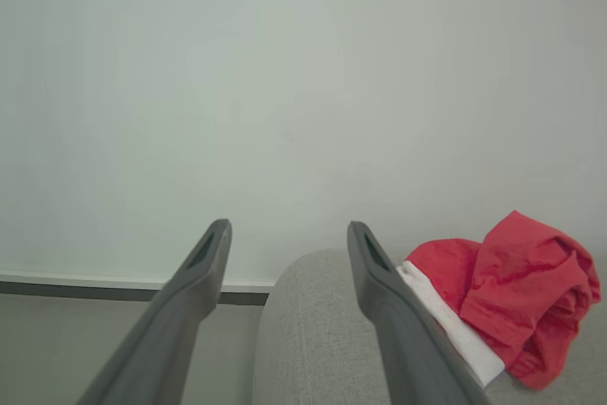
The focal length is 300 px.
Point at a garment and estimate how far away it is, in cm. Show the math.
Location: (518, 284)
Opposite edges: (471, 326), (569, 237)
Apparent size = sqrt((569 - 471)^2 + (326 - 237)^2) = 132 px
Real size ≈ 10.9 cm
Depth = focal length * real size / apparent size = 300 * 10.9 / 132 = 24.8 cm
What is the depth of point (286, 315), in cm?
34.3
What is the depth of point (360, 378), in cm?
24.5
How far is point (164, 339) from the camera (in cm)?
6.7
